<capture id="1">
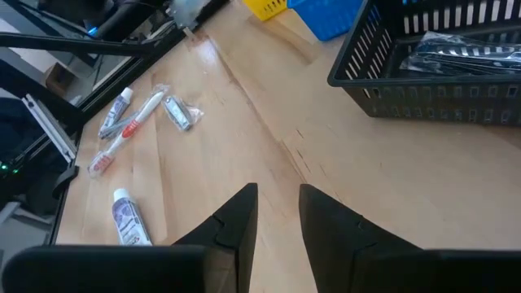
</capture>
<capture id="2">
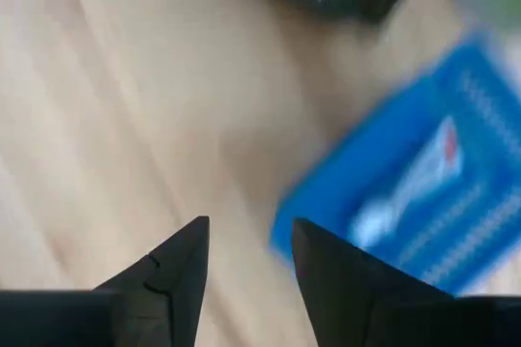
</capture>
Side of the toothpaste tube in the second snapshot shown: right.
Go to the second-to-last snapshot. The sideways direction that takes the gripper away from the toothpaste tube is right.
